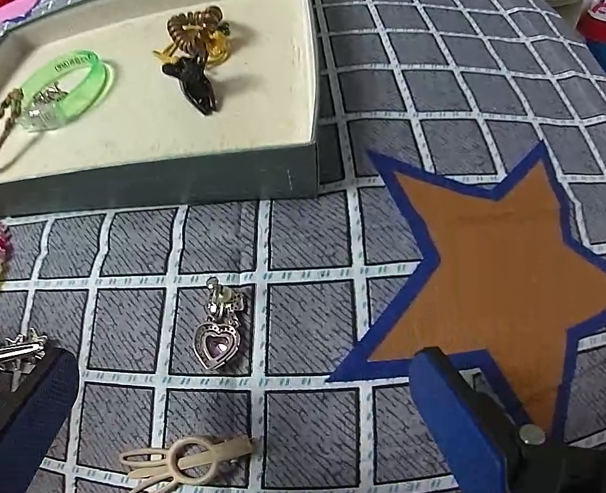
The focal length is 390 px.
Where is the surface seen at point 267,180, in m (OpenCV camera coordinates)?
(-0.015, -0.028, 0.163)

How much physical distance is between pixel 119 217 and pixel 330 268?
0.10 meters

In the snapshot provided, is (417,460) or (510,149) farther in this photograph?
(510,149)

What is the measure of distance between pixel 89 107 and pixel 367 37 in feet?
0.63

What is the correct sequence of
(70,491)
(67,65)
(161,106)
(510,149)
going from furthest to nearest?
(67,65) > (161,106) > (510,149) > (70,491)

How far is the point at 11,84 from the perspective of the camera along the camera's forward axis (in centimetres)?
25.7

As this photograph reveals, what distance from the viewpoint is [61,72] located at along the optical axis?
24.1 cm

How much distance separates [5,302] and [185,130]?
5.38 inches

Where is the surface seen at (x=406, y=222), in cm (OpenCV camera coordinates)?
(4.5, -1.0, 16.6)

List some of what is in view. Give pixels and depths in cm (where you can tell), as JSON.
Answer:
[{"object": "black clip", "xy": [196, 82], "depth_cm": 20.0}, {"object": "green bangle", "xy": [68, 86]}, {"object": "grey-green tray", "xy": [126, 188], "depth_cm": 16.5}, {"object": "brown bead string", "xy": [193, 31]}, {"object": "silver hair clip", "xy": [7, 354], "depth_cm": 14.1}, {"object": "braided brown band", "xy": [1, 133]}]

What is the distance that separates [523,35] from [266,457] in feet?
1.05

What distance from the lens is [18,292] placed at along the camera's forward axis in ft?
0.53

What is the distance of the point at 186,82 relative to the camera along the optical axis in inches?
7.81

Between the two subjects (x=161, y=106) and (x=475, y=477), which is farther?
(x=161, y=106)

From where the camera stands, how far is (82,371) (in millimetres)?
144

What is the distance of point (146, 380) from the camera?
14.2 cm

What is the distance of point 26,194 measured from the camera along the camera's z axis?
0.17 metres

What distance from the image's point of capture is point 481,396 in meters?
0.08
